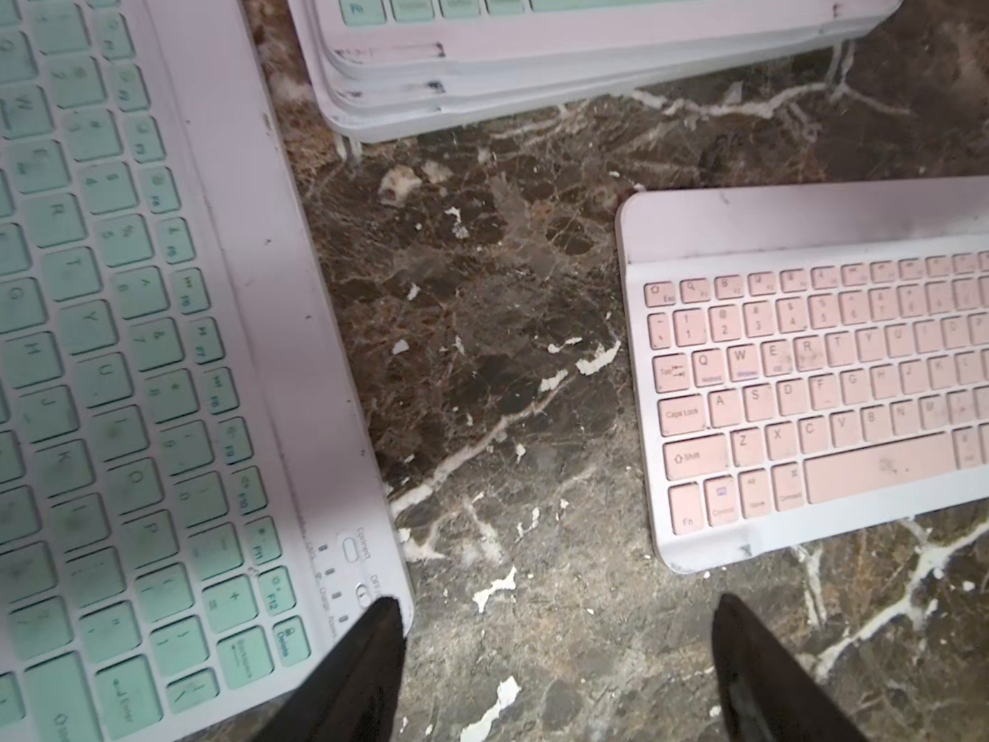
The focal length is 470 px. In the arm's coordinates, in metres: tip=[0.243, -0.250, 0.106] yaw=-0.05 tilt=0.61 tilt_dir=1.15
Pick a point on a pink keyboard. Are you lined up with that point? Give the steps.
Pink keyboard: pixel (842, 381)
Going straight down, the gripper lands at: (497, 517)
Gap right in the image: about 0.161 m
Gap up in the image: about 0.049 m
Image right, in the arm's axes = (cos(yaw), sin(yaw)) = (cos(-0.05), sin(-0.05)) = (0.999, -0.050)
Image up, in the arm's axes = (-sin(yaw), cos(yaw)) = (0.050, 0.999)
Move = gap right * image right + gap up * image up = 0.161 * (0.999, -0.050) + 0.049 * (0.050, 0.999) = (0.163, 0.041) m
Target = tip + move = (0.243, -0.250) + (0.163, 0.041) = (0.406, -0.209) m
Length of the move = sqrt(0.163^2 + 0.041^2) = 0.168 m
Lined up (within 0.02 m)? 0.168 >= 0.02, so no
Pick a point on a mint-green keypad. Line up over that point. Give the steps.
Mint-green keypad: pixel (40, 624)
Going straight down, the gripper lands at: (497, 517)
Gap right in the image: about -0.142 m
Gap up in the image: about -0.022 m
Image right, in the arm's axes = (cos(yaw), sin(yaw)) = (cos(-0.05), sin(-0.05)) = (0.999, -0.050)
Image up, in the arm's axes = (-sin(yaw), cos(yaw)) = (0.050, 0.999)
Move = gap right * image right + gap up * image up = -0.142 * (0.999, -0.050) + (-0.022) * (0.050, 0.999) = (-0.143, -0.015) m
Target = tip + move = (0.243, -0.250) + (-0.143, -0.015) = (0.100, -0.265) m
Length of the move = sqrt((-0.143)^2 + (-0.015)^2) = 0.144 m
Lined up before the move (within 0.02 m)? 0.144 >= 0.02, so no
